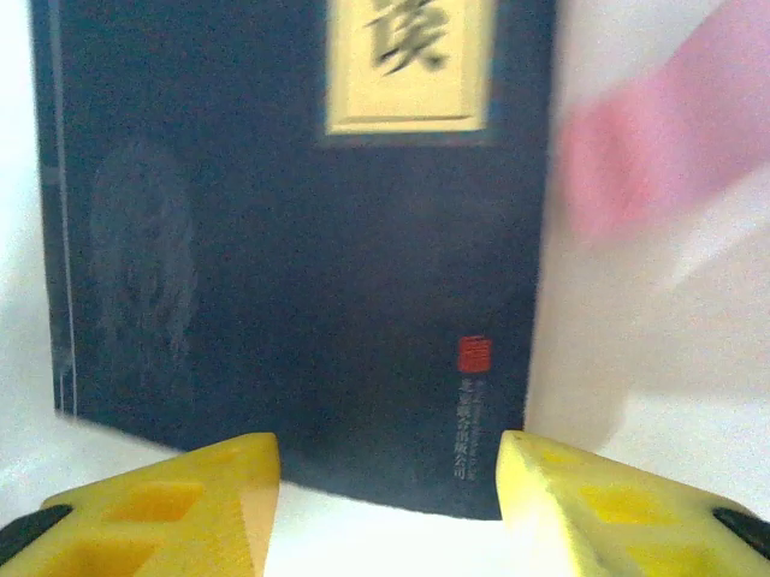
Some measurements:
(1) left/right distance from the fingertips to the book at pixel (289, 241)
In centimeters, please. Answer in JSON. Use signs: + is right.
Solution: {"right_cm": -2.2}
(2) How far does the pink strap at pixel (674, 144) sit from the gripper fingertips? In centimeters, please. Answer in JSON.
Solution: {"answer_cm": 7.8}
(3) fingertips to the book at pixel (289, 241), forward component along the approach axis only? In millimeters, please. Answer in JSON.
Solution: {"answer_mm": 26}
